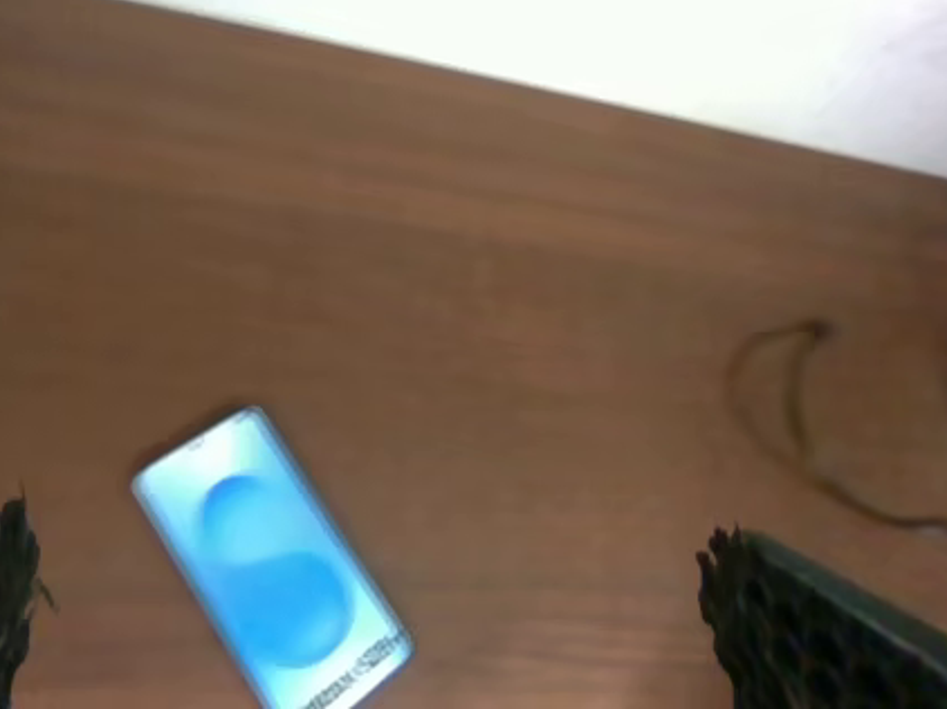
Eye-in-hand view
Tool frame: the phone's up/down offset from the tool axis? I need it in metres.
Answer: In the end effector frame, the vertical misalignment between the approach axis and the phone is 0.225m down.
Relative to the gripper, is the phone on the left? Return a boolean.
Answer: true
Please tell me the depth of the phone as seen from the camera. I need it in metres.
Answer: From the viewpoint of this photo, the phone is 0.375m away.
